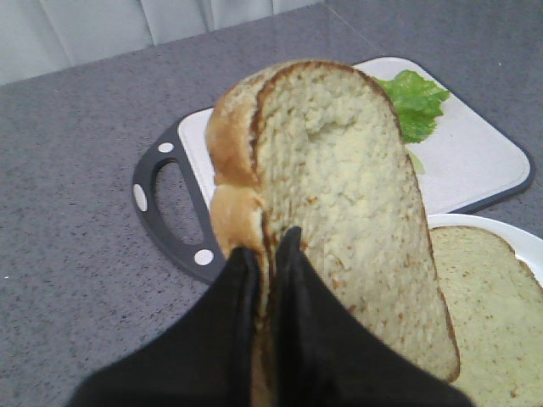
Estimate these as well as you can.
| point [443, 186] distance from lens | 15.2 inches |
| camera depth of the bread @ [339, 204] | 5.8 inches |
